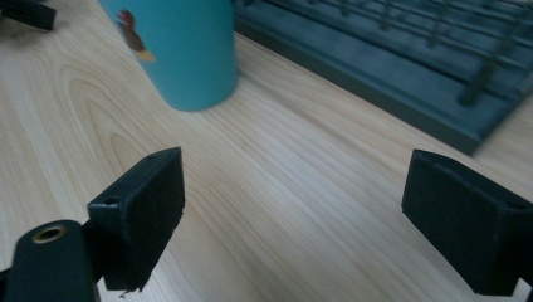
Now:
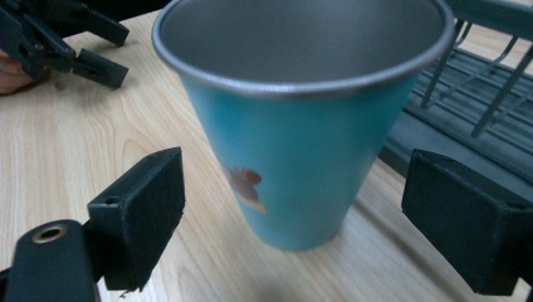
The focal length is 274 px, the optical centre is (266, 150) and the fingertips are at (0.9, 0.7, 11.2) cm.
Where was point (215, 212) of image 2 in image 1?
[140, 99]
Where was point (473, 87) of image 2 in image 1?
out of view
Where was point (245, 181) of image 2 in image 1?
[127, 26]
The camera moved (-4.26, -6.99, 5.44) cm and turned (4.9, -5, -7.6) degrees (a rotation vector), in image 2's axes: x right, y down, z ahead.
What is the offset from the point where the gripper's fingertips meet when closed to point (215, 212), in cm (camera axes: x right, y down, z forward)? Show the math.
Same point in image 1: (140, 99)
Lens distortion: small
Without the rotation = (140, 99) rotated by (-4.9, 5, 7.6) degrees = (175, 110)
Parallax in y = 110 - 212 = -102 px
Pixels from centre = 110 - 150 = -40 px
Depth = (focal length · move down - pixels from centre · move ahead) / parallax = (274 · (-6.99) - (-40) · 5.44) / (-102) = (-1915.26 - (-217.6)) / (-102) = -1697.66 / (-102) = 16.6 cm
Right of the camera = (x - centre x) · depth / focal length = (215 - 266) · 16.6 / 274 = -3.1 cm
Down from the camera = (y - centre y) · depth / focal length = (212 - 150) · 16.6 / 274 = 3.8 cm
Offset = (right, down, depth) - fingertips = (-3.1, 3.8, 16.6) - (0.9, 0.7, 11.2) = (-4.0, 3.1, 5.4) cm
Is that point where the fingertips would close? no
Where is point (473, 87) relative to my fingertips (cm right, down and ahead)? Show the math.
Same point in image 1: out of view, so can't triangulate
Depth ≈ 18.1 cm
Right of the camera = (x - centre x) · depth / focal length = (473 - 266) · 18.1 / 274 = 13.7 cm
Down from the camera = (y - centre y) · depth / focal length = (87 - 150) · 18.1 / 274 = -4.2 cm
Offset = (right, down, depth) - fingertips = (13.7, -4.2, 18.1) - (0.9, 0.7, 11.2) = (12.8, -4.9, 6.9) cm
Is that point where the fingertips would close? no
